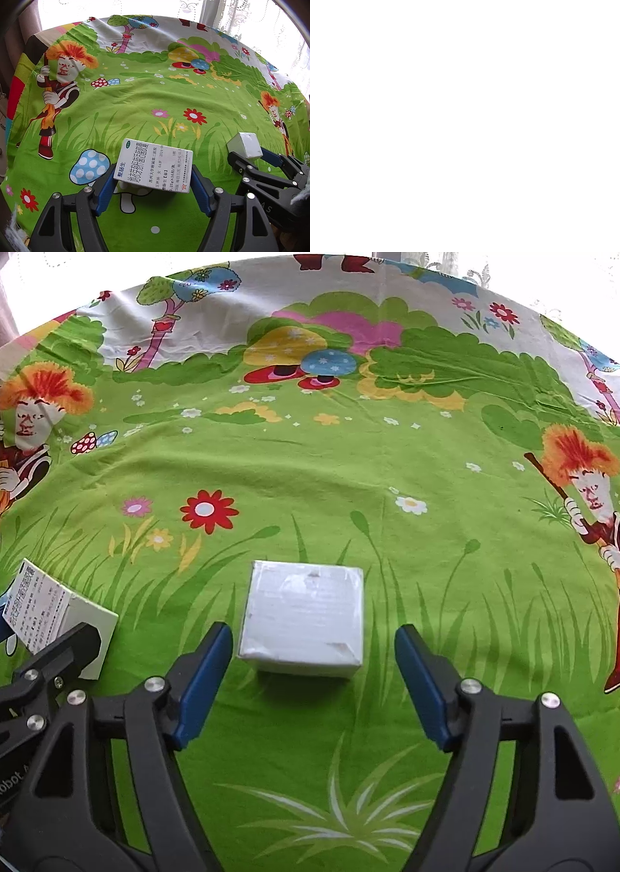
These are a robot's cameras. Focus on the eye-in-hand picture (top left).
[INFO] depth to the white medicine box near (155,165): 10.0 cm
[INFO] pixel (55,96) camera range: 16.6 cm
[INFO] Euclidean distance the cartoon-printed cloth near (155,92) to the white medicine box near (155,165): 14.8 cm
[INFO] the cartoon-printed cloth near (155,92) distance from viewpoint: 20.8 cm
